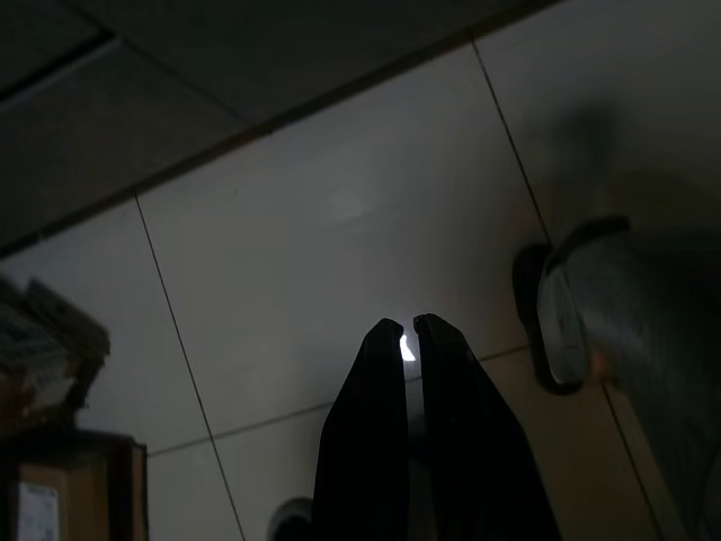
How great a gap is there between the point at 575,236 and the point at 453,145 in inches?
15.05

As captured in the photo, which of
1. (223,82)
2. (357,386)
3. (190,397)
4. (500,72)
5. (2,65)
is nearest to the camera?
(357,386)

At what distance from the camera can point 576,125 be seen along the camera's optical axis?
572 millimetres

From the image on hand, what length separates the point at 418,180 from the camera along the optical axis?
622 mm

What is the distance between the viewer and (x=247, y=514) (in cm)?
69.9

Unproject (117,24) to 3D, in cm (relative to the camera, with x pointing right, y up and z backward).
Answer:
(-19.2, 19.0, -35.3)

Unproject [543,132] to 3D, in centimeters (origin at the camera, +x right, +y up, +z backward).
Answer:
(22.7, 17.3, -58.0)

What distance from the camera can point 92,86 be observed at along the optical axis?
1.362 ft

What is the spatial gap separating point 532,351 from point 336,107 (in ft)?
1.390

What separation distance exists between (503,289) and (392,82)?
315 millimetres

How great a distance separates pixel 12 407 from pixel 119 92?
512mm

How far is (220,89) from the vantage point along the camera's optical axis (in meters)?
0.487

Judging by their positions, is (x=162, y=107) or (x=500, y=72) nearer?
(x=162, y=107)

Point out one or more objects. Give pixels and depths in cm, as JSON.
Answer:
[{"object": "tiled floor", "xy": [339, 225], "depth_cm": 65.3}]

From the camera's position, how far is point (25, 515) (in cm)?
69.9

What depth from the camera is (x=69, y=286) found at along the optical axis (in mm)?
770

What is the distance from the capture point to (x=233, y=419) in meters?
0.703

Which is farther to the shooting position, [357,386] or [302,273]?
[302,273]
